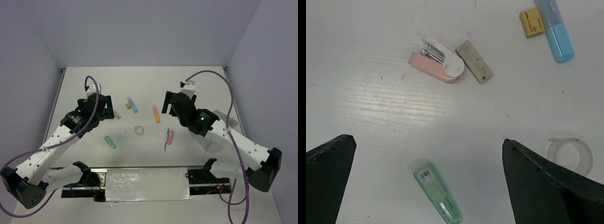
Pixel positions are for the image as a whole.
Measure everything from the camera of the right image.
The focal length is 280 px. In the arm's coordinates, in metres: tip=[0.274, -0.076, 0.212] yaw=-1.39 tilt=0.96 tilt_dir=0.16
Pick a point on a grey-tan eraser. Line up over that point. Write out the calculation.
Grey-tan eraser: pixel (474, 61)
Going straight down, the gripper lands at: (428, 138)
Error right in the picture ~ 0.056 m
Error up in the picture ~ 0.095 m
Picture right, in the arm's axes = (cos(yaw), sin(yaw)) = (cos(-1.39), sin(-1.39)) = (0.180, -0.984)
Picture up, in the arm's axes = (-sin(yaw), cos(yaw)) = (0.984, 0.180)
Move = error right * picture right + error up * picture up = 0.056 * (0.180, -0.984) + 0.095 * (0.984, 0.180) = (0.104, -0.038) m
Target = tip + move = (0.274, -0.076) + (0.104, -0.038) = (0.378, -0.114) m
Length of the move = sqrt(0.104**2 + (-0.038)**2) = 0.111 m
Lined up before the move (within 0.02 m)? 0.111 >= 0.02, so no
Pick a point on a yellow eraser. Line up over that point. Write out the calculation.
Yellow eraser: pixel (533, 21)
Going straight down, the gripper lands at: (428, 138)
Error right in the picture ~ 0.129 m
Error up in the picture ~ 0.146 m
Picture right, in the arm's axes = (cos(yaw), sin(yaw)) = (cos(-1.39), sin(-1.39)) = (0.180, -0.984)
Picture up, in the arm's axes = (-sin(yaw), cos(yaw)) = (0.984, 0.180)
Move = error right * picture right + error up * picture up = 0.129 * (0.180, -0.984) + 0.146 * (0.984, 0.180) = (0.167, -0.101) m
Target = tip + move = (0.274, -0.076) + (0.167, -0.101) = (0.441, -0.177) m
Length of the move = sqrt(0.167**2 + (-0.101)**2) = 0.195 m
Lined up before the move (within 0.02 m)? 0.195 >= 0.02, so no
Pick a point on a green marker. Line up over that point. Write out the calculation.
Green marker: pixel (438, 193)
Going straight down, the gripper lands at: (428, 138)
Error right in the picture ~ 0.012 m
Error up in the picture ~ -0.066 m
Picture right, in the arm's axes = (cos(yaw), sin(yaw)) = (cos(-1.39), sin(-1.39)) = (0.180, -0.984)
Picture up, in the arm's axes = (-sin(yaw), cos(yaw)) = (0.984, 0.180)
Move = error right * picture right + error up * picture up = 0.012 * (0.180, -0.984) + (-0.066) * (0.984, 0.180) = (-0.063, -0.024) m
Target = tip + move = (0.274, -0.076) + (-0.063, -0.024) = (0.211, -0.100) m
Length of the move = sqrt((-0.063)**2 + (-0.024)**2) = 0.067 m
Lined up before the move (within 0.02 m)? 0.067 >= 0.02, so no
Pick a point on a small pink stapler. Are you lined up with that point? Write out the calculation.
Small pink stapler: pixel (437, 59)
Going straight down, the gripper lands at: (428, 138)
Error right in the picture ~ 0.009 m
Error up in the picture ~ 0.094 m
Picture right, in the arm's axes = (cos(yaw), sin(yaw)) = (cos(-1.39), sin(-1.39)) = (0.180, -0.984)
Picture up, in the arm's axes = (-sin(yaw), cos(yaw)) = (0.984, 0.180)
Move = error right * picture right + error up * picture up = 0.009 * (0.180, -0.984) + 0.094 * (0.984, 0.180) = (0.094, 0.008) m
Target = tip + move = (0.274, -0.076) + (0.094, 0.008) = (0.368, -0.068) m
Length of the move = sqrt(0.094**2 + 0.008**2) = 0.094 m
Lined up (within 0.02 m)? 0.094 >= 0.02, so no
